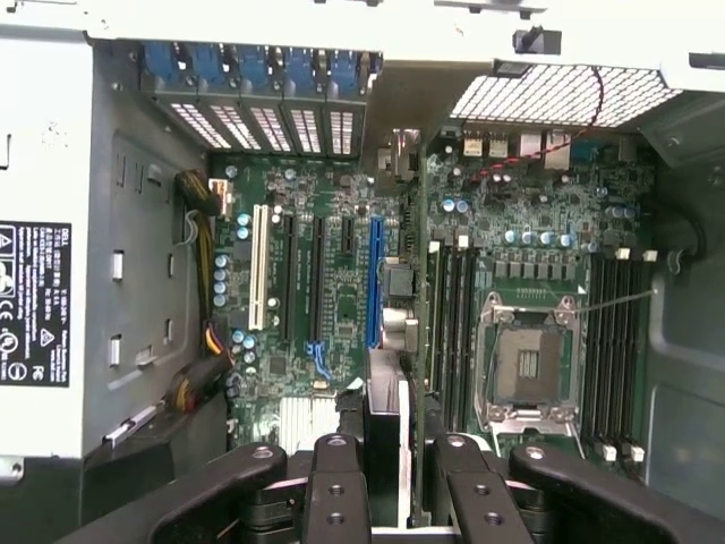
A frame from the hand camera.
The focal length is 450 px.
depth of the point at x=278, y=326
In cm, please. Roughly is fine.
32 cm
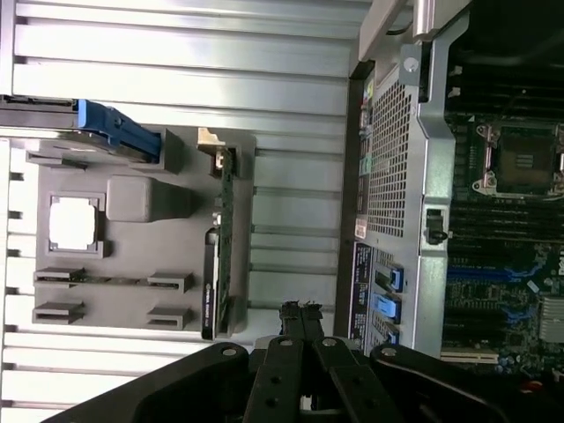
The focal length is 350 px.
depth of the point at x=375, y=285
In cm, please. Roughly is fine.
33 cm
